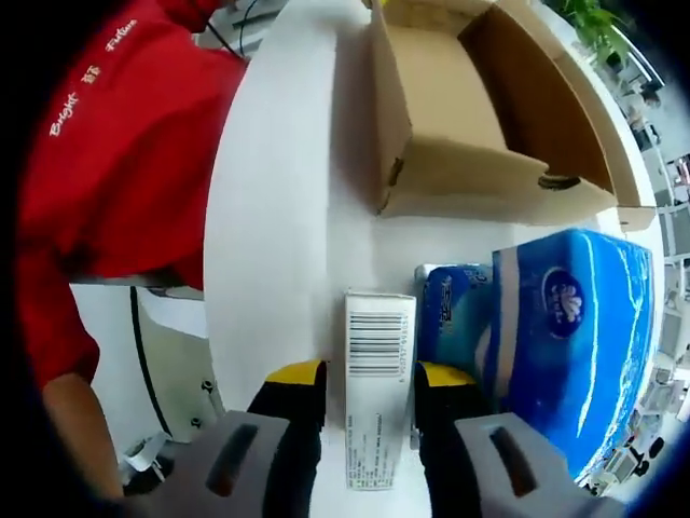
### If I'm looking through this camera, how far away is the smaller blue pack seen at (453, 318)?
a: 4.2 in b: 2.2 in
a

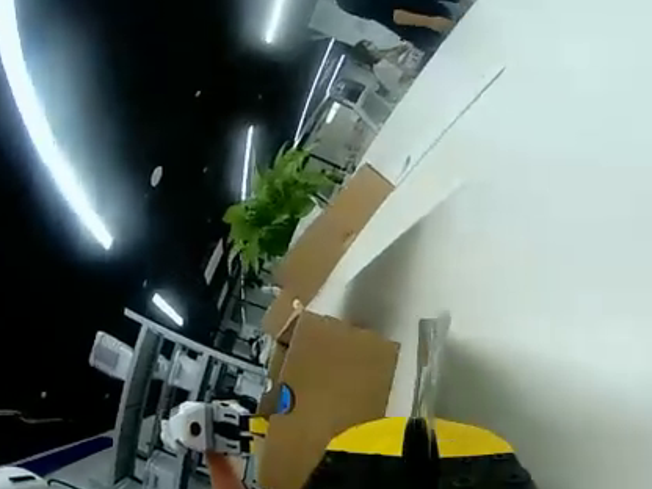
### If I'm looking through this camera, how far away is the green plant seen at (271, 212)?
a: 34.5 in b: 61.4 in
a

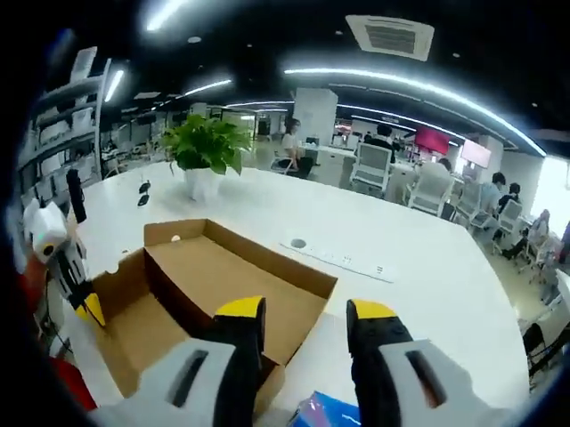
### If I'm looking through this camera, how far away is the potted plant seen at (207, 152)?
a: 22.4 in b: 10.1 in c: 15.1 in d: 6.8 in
a

